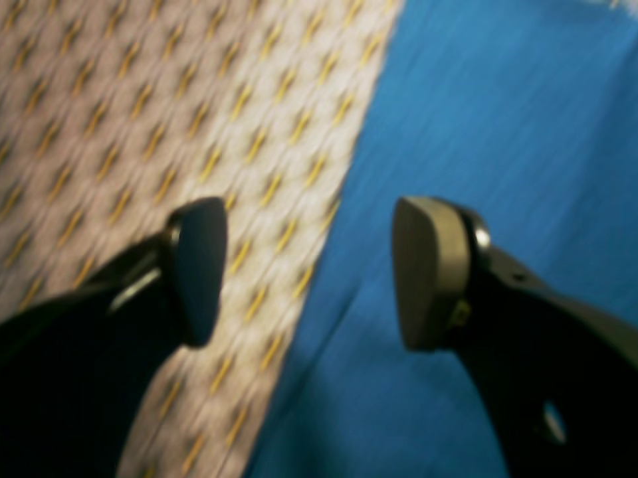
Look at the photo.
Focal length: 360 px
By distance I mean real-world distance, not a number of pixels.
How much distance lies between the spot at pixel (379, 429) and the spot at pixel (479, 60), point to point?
231 millimetres
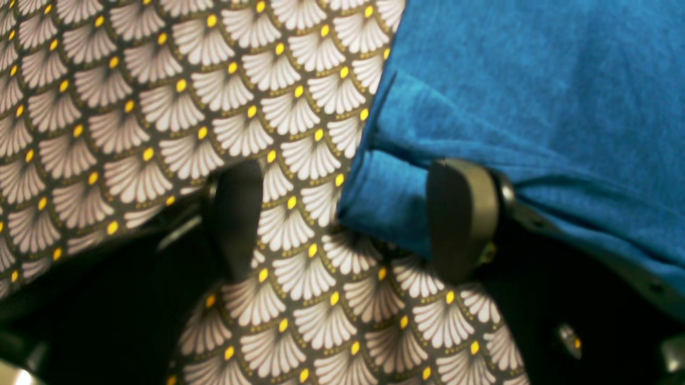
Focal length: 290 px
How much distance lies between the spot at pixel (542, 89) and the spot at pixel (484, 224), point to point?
142 millimetres
